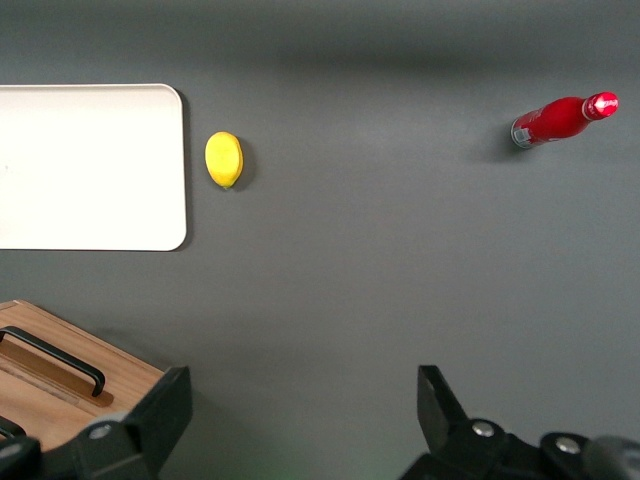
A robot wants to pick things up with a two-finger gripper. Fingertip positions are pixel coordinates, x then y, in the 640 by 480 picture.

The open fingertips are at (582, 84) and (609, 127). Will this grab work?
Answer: Yes

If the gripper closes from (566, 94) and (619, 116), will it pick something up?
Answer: Yes

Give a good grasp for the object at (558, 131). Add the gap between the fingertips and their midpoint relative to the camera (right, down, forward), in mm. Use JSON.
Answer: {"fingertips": [[583, 80], [595, 139]], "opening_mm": 72, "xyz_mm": [315, -155, 454]}

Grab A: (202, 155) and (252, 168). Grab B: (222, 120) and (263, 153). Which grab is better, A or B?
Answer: A

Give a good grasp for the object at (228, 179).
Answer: [[204, 159], [252, 163]]

